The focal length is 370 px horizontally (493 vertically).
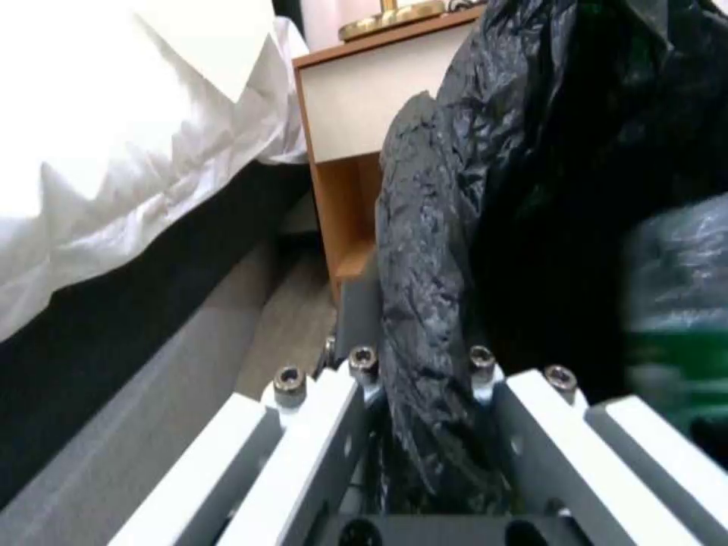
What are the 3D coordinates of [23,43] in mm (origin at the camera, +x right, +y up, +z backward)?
(-291, 147, -316)

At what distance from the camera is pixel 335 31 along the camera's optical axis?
0.998m

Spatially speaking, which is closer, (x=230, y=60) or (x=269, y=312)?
(x=230, y=60)

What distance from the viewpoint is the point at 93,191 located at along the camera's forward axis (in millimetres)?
363

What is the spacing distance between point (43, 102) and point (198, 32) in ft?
0.630

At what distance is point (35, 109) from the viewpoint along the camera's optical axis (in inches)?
12.40

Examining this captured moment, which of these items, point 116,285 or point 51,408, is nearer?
point 51,408

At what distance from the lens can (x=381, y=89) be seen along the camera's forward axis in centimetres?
72.0

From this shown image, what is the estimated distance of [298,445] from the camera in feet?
0.240

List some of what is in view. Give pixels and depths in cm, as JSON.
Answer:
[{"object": "black liner", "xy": [425, 287], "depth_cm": 9.7}]

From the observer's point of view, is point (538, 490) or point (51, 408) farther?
point (51, 408)

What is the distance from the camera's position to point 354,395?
8.8cm

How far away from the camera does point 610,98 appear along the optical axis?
0.145m

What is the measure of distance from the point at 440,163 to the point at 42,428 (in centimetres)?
45.9

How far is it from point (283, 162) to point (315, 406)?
767 millimetres

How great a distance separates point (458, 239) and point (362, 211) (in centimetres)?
104.2

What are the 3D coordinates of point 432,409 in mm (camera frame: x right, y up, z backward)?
(16, -24, -86)

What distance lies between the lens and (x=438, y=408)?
0.281ft
